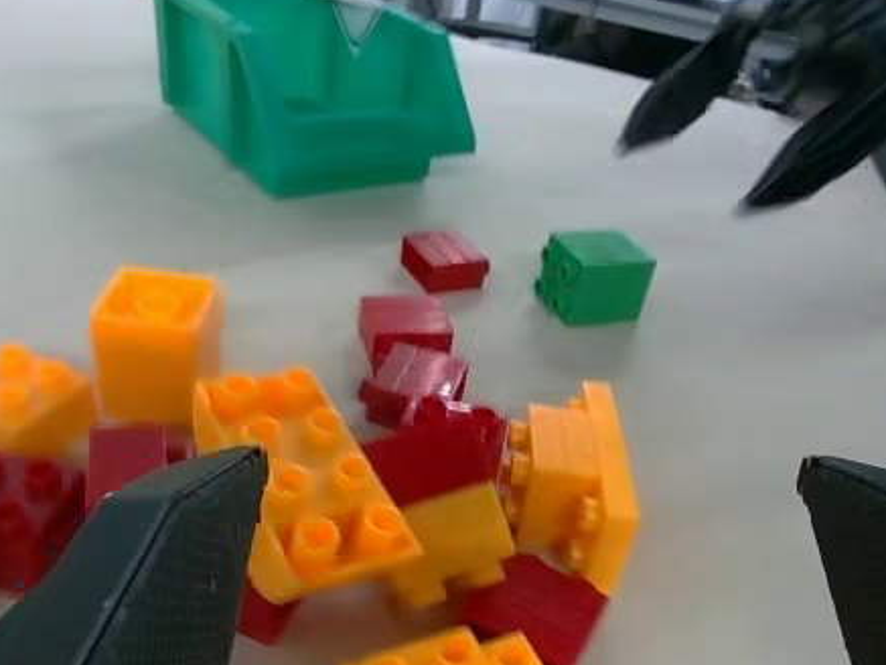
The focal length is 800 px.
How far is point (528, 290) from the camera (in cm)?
35.0
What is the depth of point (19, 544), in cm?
18.1
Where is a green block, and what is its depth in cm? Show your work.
Location: (593, 282)
Edges: (538, 278), (649, 278)
Span in the image = 649 - 538 = 111 px
Physical span ≈ 4.7 cm
Depth = focal length · physical span / span in the image = 800 · 4.7 / 111 = 33.9 cm
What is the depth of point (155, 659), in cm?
6.8
